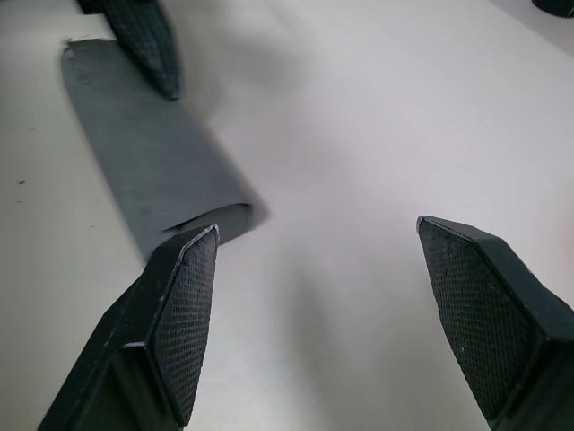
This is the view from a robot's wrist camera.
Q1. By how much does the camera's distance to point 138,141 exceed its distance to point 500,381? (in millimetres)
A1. 125 millimetres

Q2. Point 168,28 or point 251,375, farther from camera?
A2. point 168,28

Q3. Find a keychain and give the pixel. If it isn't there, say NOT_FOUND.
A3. NOT_FOUND

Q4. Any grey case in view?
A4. yes

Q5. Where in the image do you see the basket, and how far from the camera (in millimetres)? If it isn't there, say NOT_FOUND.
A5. NOT_FOUND

